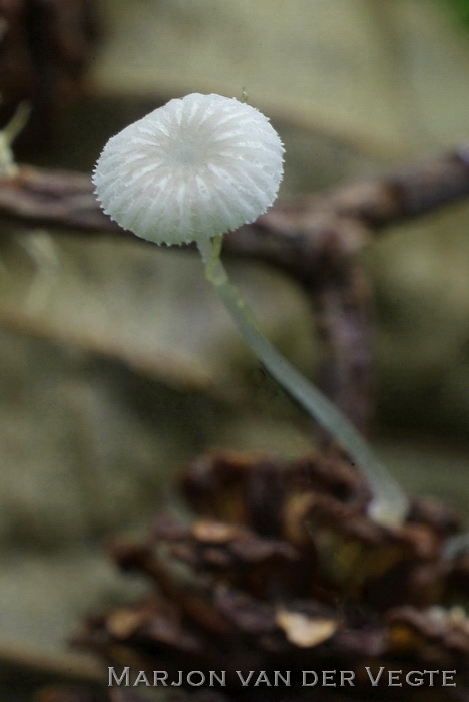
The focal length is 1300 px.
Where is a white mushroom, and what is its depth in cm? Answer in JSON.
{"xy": [213, 200], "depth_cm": 3.1}
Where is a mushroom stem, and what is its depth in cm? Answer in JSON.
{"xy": [308, 395], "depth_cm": 3.9}
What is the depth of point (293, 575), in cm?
4.1
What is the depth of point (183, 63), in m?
0.049
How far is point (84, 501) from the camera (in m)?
0.047
